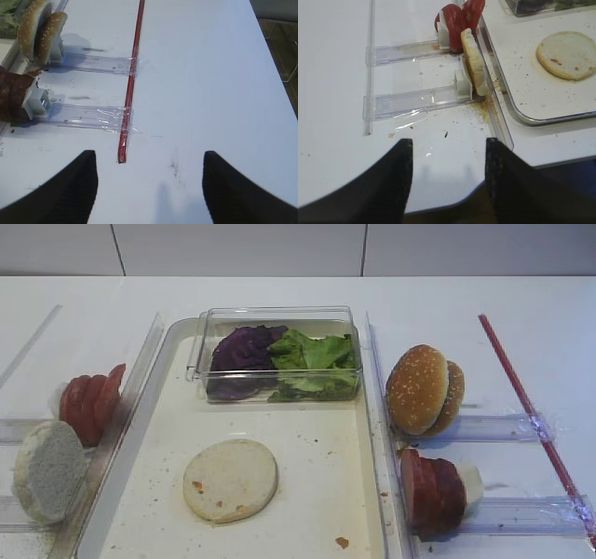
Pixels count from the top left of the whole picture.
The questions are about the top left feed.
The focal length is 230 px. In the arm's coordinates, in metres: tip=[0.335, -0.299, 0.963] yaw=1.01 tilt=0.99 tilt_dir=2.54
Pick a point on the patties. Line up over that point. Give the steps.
Patties: at (12, 96)
Spot straight below the gripper: (140, 220)
Offset right in the picture ≈ -0.157 m
Offset up in the picture ≈ 0.124 m
Picture right, in the arm's axes = (cos(yaw), sin(yaw)) = (cos(1.01), sin(1.01)) = (0.532, 0.847)
Picture up, in the arm's axes = (-sin(yaw), cos(yaw)) = (-0.847, 0.532)
Move = offset right * picture right + offset up * picture up = -0.157 * (0.532, 0.847) + 0.124 * (-0.847, 0.532) = (-0.189, -0.067) m
Goal = tip + move = (0.335, -0.299) + (-0.189, -0.067) = (0.146, -0.366) m
Length of the move = sqrt((-0.189)^2 + (-0.067)^2) = 0.201 m
Lined up before moving (within 0.02 m)? 0.201 >= 0.02, so no
